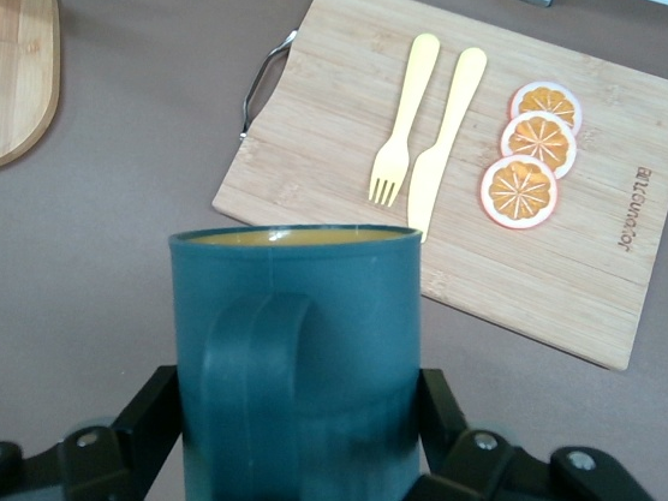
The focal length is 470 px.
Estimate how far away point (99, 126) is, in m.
0.411
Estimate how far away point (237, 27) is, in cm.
43.1
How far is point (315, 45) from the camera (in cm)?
40.2
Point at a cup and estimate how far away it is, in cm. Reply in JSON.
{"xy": [297, 316], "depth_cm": 10.1}
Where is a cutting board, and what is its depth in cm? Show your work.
Position in the image: (564, 282)
Edges: (265, 106), (661, 231)
Size in the image = √((661 − 265)² + (231 − 106)²) = 415 px
Physical size ≈ 32.4 cm
Distance = focal length × physical size / size in the image = 470 × 32.4 / 415 = 36.7 cm
